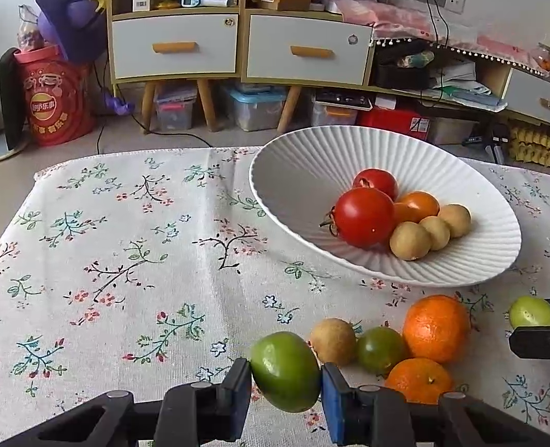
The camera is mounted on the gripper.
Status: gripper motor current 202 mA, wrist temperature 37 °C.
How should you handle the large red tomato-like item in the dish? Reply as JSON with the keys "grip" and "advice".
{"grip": "gentle", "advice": "Close slowly around its sides and avoid squeezing, since it could bruise or split."}
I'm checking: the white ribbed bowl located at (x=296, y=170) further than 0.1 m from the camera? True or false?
true
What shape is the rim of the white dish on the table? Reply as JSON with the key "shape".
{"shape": "round"}
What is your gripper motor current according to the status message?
The gripper motor current is 202 mA.
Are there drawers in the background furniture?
Yes, there are.
